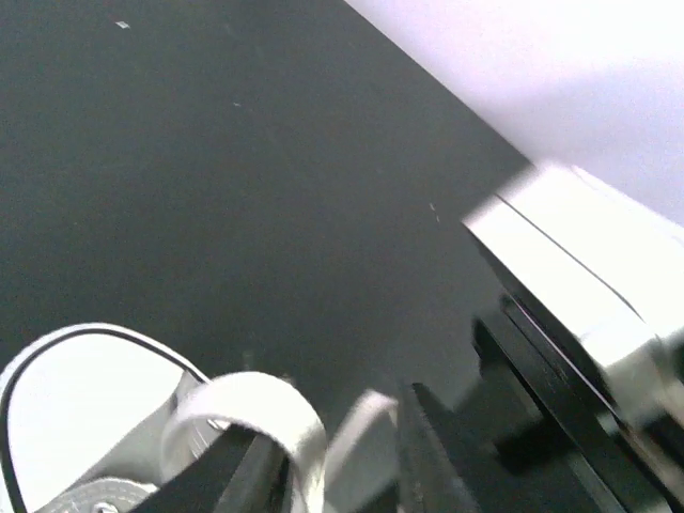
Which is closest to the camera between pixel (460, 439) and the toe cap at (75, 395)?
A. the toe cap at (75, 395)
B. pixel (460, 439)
B
